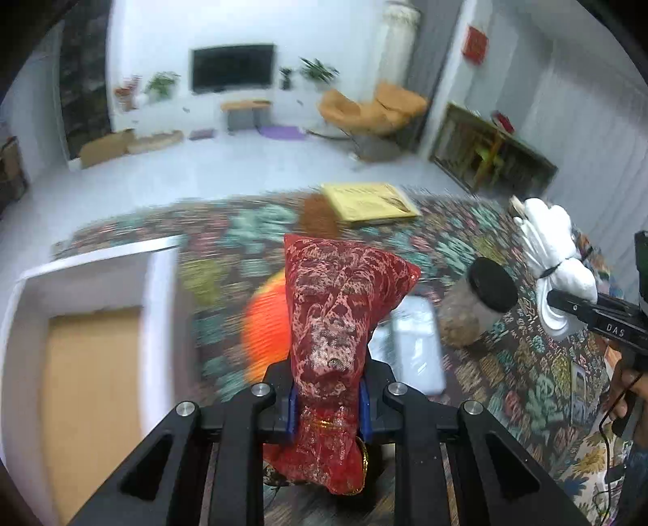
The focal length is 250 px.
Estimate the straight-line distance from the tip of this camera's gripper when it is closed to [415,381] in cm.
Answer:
20.0

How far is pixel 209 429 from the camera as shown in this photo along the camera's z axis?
2.52 inches

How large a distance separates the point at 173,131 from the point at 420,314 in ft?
8.815

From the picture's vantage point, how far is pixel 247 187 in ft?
4.655

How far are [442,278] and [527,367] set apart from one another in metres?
0.233

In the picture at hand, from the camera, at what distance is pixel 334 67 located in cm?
187.6

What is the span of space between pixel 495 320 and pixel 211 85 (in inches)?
109.16

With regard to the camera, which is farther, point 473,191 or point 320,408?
point 473,191

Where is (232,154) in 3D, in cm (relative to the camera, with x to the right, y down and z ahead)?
(-74.1, -97.0, 166.4)

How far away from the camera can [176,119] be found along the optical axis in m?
1.749

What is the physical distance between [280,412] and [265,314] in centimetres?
19.5

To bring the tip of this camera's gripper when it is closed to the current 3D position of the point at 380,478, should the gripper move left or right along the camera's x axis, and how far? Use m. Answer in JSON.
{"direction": "right", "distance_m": 0.057}

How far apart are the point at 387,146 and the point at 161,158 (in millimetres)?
2080

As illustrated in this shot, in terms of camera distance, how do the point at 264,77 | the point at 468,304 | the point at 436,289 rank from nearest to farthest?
the point at 468,304, the point at 436,289, the point at 264,77

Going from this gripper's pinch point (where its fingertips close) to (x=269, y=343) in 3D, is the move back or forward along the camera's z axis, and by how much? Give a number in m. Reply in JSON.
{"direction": "forward", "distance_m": 0.113}

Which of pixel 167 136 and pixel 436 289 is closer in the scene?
pixel 436 289

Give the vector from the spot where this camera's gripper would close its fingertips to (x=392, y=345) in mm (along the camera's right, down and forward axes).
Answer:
(83, 50, 174)

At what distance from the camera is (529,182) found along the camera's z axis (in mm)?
2115

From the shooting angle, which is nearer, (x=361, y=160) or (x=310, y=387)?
(x=310, y=387)

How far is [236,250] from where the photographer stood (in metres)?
0.373

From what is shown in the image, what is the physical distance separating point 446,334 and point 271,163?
5.600 ft

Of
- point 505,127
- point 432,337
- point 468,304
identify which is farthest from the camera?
point 505,127

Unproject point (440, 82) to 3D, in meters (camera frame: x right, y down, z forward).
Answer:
(1.073, -1.871, 1.640)

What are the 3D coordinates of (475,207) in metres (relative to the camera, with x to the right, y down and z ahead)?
(0.436, -0.212, 0.627)

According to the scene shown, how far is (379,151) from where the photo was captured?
6.741ft

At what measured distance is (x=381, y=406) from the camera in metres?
0.079

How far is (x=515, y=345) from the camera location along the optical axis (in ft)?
1.098
